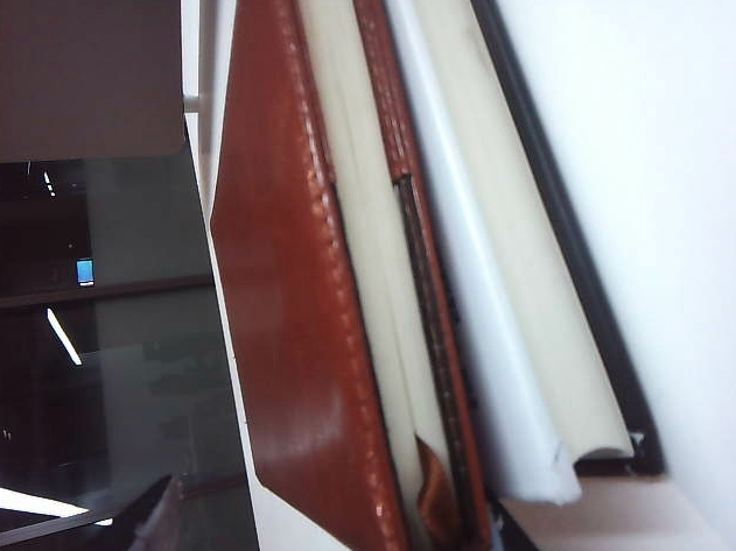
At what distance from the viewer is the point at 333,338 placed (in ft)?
0.325

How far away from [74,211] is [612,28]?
11.010ft

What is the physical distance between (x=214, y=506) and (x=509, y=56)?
2806mm

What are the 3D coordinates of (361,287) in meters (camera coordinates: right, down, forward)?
(-0.001, 0.002, 0.092)

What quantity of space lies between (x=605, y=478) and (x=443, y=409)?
43 millimetres

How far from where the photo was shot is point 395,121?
10.3cm

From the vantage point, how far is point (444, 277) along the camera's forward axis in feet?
0.353

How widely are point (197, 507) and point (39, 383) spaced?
97.8 cm

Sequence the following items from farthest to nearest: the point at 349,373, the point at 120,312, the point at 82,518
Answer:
1. the point at 120,312
2. the point at 82,518
3. the point at 349,373

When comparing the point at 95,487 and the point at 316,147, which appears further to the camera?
the point at 95,487

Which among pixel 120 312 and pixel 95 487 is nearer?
pixel 95 487

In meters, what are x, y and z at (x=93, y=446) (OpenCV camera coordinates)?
(-1.301, 0.814, 2.544)

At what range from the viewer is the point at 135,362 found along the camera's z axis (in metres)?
2.734

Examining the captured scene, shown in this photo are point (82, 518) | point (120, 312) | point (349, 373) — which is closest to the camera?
point (349, 373)

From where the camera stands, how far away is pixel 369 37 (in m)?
0.110

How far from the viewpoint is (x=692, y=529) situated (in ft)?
0.291

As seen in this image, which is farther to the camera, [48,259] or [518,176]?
[48,259]

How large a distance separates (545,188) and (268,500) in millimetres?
566

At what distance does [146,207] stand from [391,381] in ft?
10.772

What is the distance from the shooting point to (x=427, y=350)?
0.296 ft

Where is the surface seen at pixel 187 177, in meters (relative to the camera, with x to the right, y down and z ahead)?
(-1.091, -0.591, 3.220)

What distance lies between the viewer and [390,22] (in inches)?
4.54

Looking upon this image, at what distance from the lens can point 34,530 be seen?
234.8 centimetres
